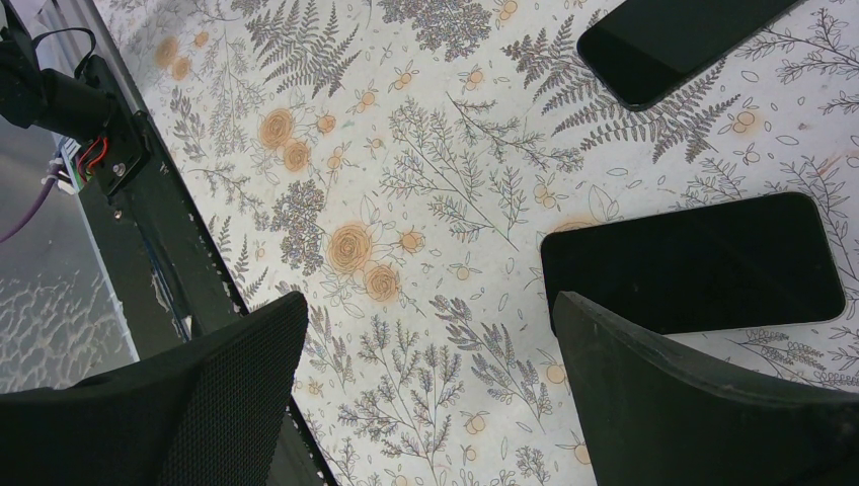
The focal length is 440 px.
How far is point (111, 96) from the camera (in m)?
0.49
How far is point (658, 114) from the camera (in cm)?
27.6
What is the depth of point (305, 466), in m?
0.33
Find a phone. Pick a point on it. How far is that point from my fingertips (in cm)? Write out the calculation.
Where the fingertips would meet: at (431, 302), depth ≈ 14.9 cm
Phone: at (717, 267), depth ≈ 24.0 cm
Forward = object depth - fingertip depth = 24.0 - 14.9 = 9.1 cm
Right of the fingertips ≈ 15.8 cm
Down from the fingertips ≈ -0.7 cm
Straight-line distance = √(forward² + right² + down²) = √(9.1² + 15.8² + (-0.7)²) = 18.2 cm
